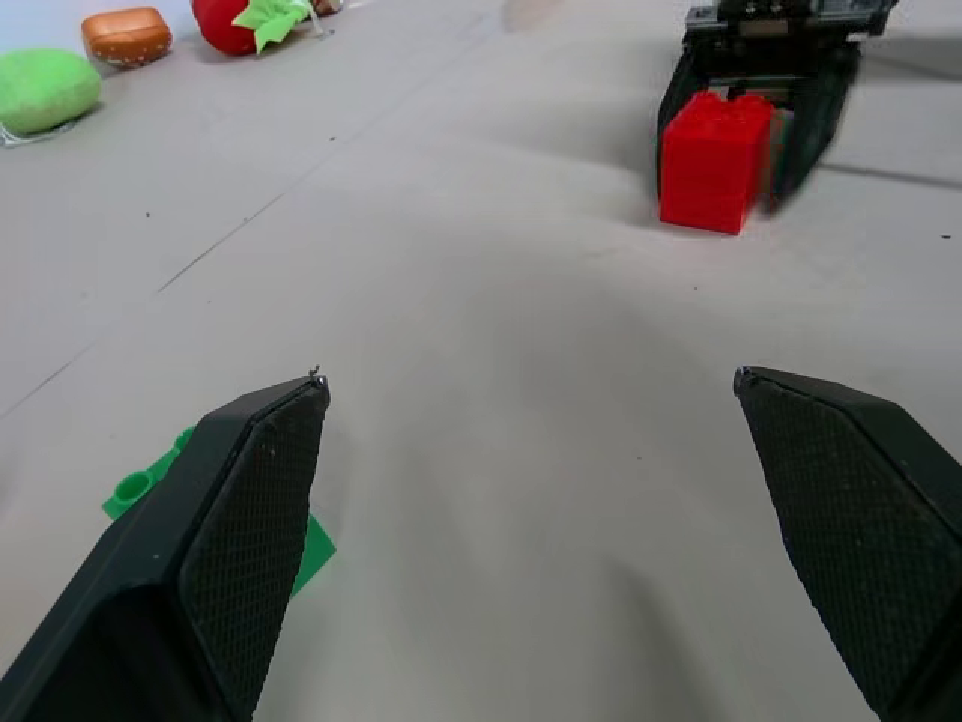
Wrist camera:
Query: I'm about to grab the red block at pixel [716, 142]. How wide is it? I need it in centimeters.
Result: 3.9
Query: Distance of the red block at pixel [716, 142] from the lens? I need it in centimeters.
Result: 20.9
